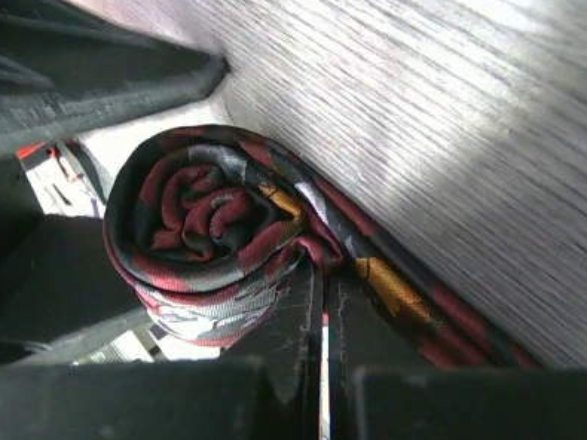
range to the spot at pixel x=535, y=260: 88 mm
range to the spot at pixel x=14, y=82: 135 mm
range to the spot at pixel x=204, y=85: 139 mm
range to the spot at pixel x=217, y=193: 145 mm
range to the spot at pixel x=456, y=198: 96 mm
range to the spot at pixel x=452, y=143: 89 mm
